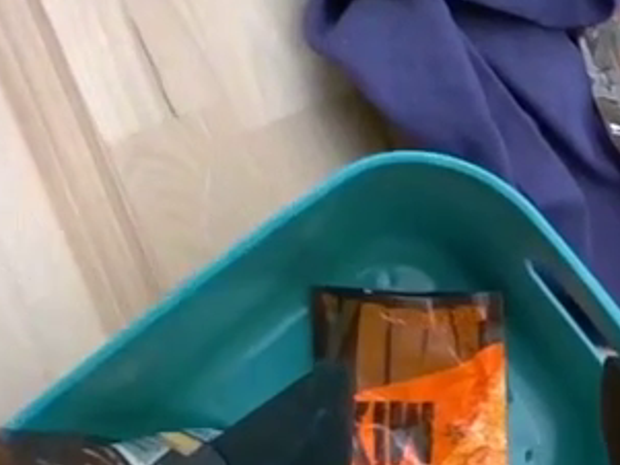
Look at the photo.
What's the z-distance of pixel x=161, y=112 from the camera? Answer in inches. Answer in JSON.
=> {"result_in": 10.1}
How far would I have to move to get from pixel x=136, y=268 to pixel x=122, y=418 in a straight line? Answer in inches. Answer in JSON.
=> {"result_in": 2.5}
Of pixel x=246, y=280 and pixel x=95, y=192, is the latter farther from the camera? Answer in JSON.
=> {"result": true}
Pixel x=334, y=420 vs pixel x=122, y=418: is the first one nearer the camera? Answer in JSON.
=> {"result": true}
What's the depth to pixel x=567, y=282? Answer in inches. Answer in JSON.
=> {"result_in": 7.2}
